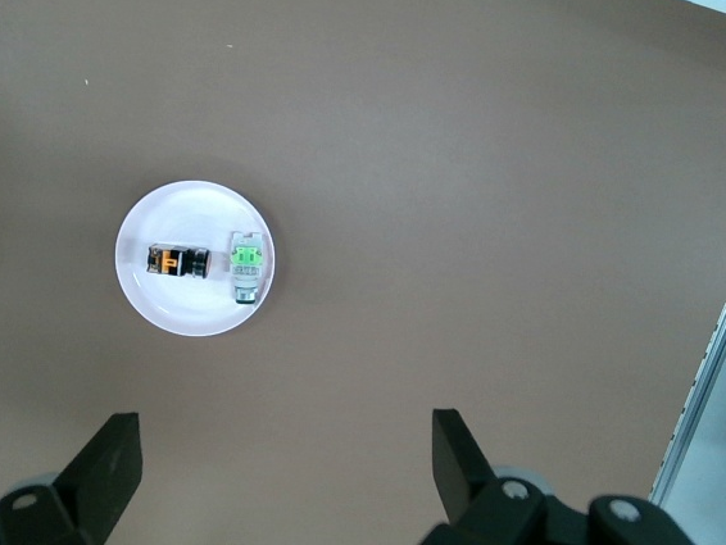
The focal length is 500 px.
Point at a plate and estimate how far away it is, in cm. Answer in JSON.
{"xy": [200, 214], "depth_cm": 58.2}
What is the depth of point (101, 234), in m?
0.584
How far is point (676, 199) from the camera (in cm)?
62.1
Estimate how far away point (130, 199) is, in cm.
58.0
